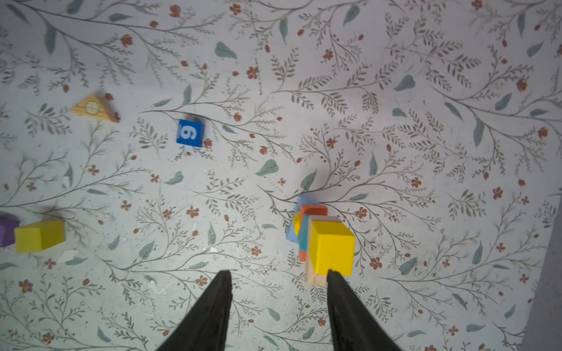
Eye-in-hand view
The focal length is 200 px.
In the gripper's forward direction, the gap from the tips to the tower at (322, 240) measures 0.048 m.
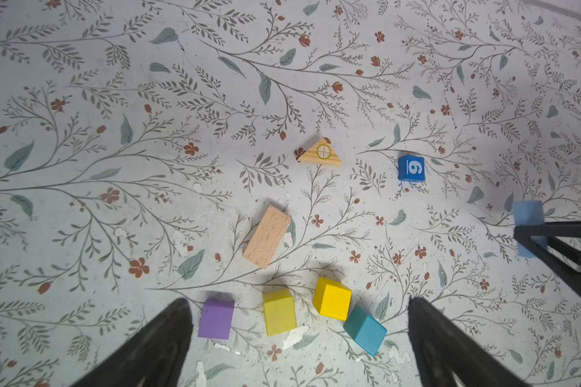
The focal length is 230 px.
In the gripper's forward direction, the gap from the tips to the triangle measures 0.205 m.
